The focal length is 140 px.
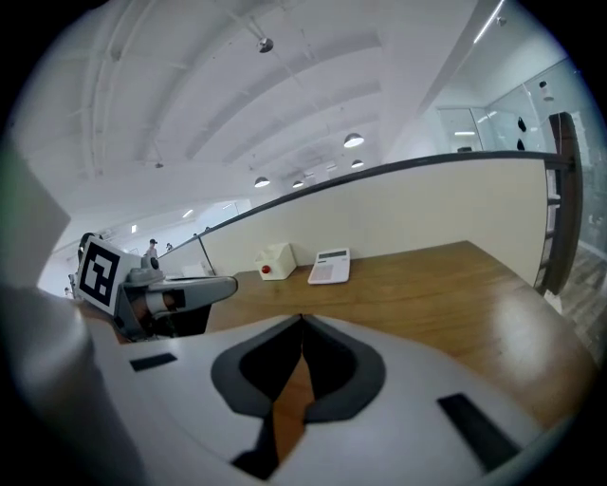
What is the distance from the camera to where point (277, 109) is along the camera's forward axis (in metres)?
2.72

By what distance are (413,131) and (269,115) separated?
338.5cm

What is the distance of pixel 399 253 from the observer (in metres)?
0.40

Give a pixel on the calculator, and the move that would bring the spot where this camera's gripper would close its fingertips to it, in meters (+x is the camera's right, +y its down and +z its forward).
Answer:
(330, 266), offset (0.086, 0.021, 0.329)

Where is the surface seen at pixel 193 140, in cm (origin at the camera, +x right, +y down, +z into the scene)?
(-292.8, -268.0, 269.3)

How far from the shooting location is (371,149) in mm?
4062

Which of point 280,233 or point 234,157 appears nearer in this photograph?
point 280,233

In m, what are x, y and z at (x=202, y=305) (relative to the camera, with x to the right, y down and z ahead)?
(-0.110, 0.068, 0.128)

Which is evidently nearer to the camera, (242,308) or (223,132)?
(242,308)

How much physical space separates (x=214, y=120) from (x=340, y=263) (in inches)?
166.31

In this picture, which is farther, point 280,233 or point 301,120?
point 301,120

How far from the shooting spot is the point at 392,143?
10.517ft

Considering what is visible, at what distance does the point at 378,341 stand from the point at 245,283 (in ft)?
1.90

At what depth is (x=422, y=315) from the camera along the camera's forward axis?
18.9cm

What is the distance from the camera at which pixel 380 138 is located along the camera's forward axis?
11.156ft

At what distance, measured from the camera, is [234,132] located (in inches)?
119.79

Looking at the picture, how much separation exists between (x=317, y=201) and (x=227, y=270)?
651mm

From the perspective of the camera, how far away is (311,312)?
0.970 ft
